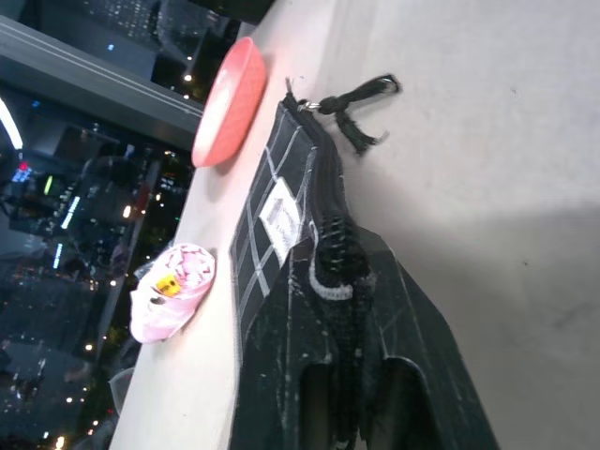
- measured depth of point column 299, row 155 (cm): 17.3
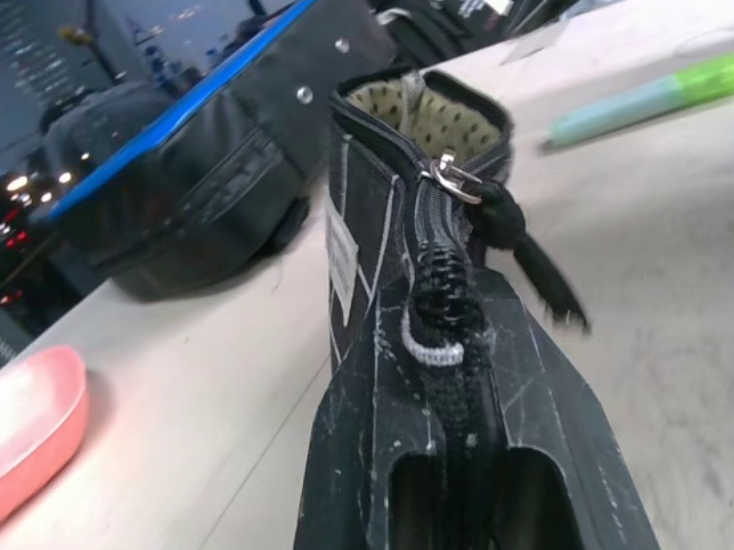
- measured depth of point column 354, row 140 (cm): 14.0
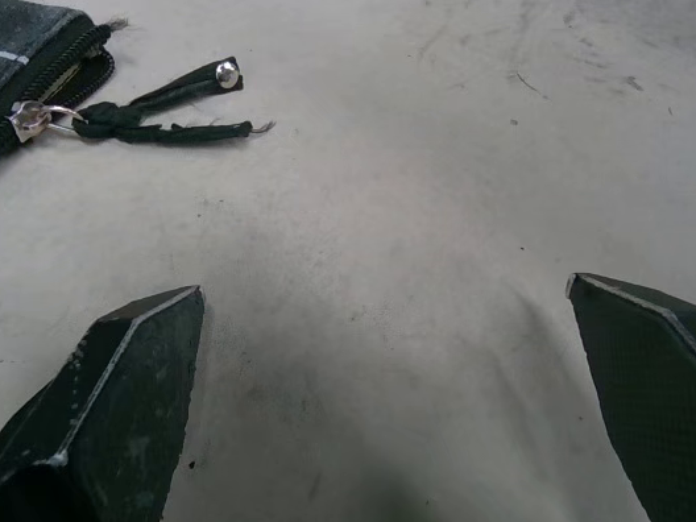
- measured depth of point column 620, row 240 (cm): 12.8
